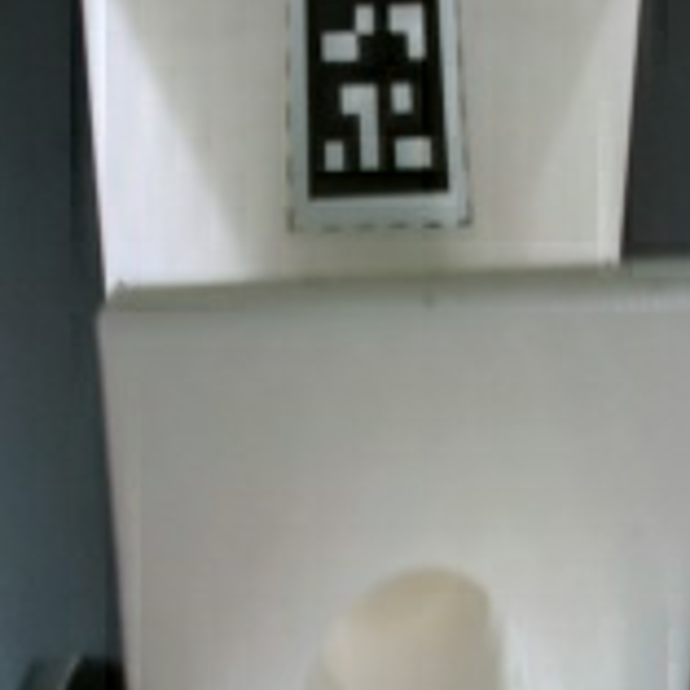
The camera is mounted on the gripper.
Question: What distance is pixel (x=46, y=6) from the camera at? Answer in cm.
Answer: 11.4cm

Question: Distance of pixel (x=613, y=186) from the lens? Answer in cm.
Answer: 10.0cm

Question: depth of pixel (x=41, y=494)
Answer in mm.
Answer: 131mm

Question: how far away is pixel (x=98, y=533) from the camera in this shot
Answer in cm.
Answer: 13.3cm

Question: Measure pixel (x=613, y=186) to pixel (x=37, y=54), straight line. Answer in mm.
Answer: 92mm

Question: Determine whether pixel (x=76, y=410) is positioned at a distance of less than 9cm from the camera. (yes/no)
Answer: no

